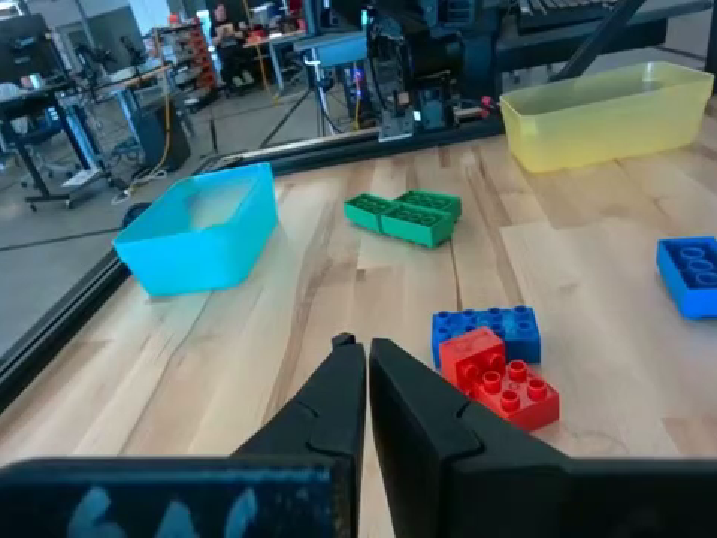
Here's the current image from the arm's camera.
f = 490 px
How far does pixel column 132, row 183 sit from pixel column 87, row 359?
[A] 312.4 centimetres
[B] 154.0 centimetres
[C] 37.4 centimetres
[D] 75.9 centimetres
A
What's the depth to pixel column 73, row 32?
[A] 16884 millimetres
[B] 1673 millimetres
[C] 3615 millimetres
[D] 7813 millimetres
C
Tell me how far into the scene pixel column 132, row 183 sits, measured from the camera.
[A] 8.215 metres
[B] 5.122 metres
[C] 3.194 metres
C
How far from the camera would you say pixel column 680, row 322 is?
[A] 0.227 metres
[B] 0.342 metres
B
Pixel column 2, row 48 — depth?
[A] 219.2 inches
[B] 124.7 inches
B
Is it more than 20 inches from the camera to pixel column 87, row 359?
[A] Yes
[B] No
B
